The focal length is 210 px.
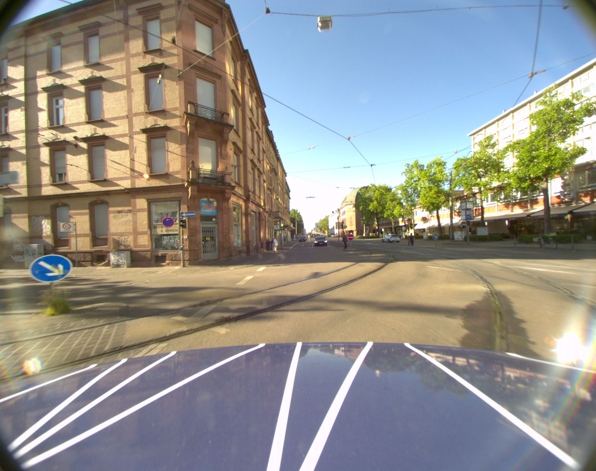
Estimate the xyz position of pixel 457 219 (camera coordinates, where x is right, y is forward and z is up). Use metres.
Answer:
(30.01, 39.64, 3.42)

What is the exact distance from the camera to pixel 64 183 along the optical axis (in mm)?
14485

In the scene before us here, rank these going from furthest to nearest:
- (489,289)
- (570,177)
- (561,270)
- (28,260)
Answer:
(570,177) > (28,260) > (561,270) > (489,289)

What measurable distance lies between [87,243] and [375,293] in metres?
18.1

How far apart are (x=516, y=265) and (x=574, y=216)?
1619 centimetres

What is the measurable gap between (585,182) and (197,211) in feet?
121

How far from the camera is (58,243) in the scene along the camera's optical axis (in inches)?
569

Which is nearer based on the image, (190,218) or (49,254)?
(190,218)

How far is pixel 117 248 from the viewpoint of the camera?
44.2 feet

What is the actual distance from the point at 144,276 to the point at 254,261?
623 centimetres

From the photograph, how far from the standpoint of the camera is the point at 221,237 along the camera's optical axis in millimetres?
13652

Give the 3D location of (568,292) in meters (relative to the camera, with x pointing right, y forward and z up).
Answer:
(9.70, 7.53, -1.98)

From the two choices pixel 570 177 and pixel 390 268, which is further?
pixel 570 177

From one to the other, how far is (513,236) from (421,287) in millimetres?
33506

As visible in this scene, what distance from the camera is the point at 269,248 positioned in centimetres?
2405

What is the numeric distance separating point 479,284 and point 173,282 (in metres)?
13.5

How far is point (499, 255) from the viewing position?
22147 mm

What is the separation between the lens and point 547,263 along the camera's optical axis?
51.0ft

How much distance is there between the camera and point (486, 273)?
1170cm

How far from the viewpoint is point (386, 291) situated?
869 centimetres

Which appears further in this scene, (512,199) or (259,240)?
(512,199)

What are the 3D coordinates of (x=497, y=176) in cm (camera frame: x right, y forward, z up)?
(2708, 2858, 830)

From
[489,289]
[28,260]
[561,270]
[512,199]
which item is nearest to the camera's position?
[489,289]
